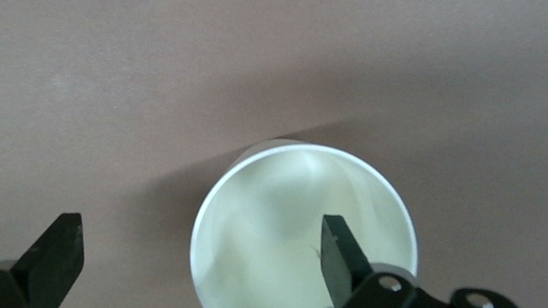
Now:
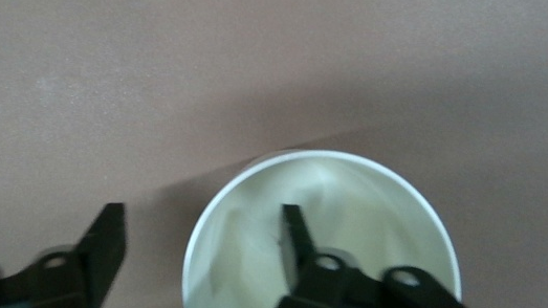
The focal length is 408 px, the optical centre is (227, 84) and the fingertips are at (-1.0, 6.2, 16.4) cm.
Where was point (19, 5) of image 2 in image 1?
[34, 9]
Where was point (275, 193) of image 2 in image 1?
[268, 177]
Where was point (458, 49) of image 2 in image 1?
[431, 48]
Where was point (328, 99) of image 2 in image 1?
[315, 93]
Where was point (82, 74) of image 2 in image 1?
[93, 72]
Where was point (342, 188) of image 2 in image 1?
[327, 174]
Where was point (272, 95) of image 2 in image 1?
[266, 90]
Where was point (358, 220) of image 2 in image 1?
[341, 201]
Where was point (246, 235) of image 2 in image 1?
[245, 219]
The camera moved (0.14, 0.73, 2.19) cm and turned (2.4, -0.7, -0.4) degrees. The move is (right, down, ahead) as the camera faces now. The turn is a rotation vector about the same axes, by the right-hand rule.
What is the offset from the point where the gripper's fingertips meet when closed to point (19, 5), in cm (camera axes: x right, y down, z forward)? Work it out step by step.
Match in image 1: (34, 9)
Lens distortion: small
Corrected for the turn = (34, 9) rotated by (-2.4, 0.7, 0.4) degrees = (42, 26)
Parallax in x = 42 − 19 = 23 px
Pixels from centre = 42 − 227 = -185 px
Depth = (focal length × move right − pixels from centre × move ahead) ÷ parallax = (408 × 0.14 − (-185) × 2.19) ÷ 23 = (57.12 − (-405.15)) ÷ 23 = 462.27 ÷ 23 = 20.1 cm
Right of the camera ≈ -10.4 cm
Down from the camera ≈ -3.9 cm
Offset = (right, down, depth) − fingertips = (-10.4, -3.9, 20.1) − (-1.0, 6.2, 16.4) = (-9.4, -10.1, 3.7) cm
If I closed now, would that point be between the fingertips? no
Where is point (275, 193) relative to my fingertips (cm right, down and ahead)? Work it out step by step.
Match in image 1: (268, 177)
Lens distortion: small
Corrected for the turn = (268, 177) rotated by (-2.4, 0.7, 0.4) degrees = (273, 196)
Parallax in y = 196 − 193 = 3 px, too small to triangulate
Estimated depth ≈ 18.2 cm
Right of the camera = (x − centre x) × depth ÷ focal length = (275 − 227) × 18.2 ÷ 408 = 2.1 cm
Down from the camera = (y − centre y) × depth ÷ focal length = (193 − 84) × 18.2 ÷ 408 = 4.9 cm
Offset = (right, down, depth) − fingertips = (2.1, 4.9, 18.2) − (-1.0, 6.2, 16.4) = (3.1, -1.3, 1.8) cm
If I closed now, would that point be between the fingertips? no
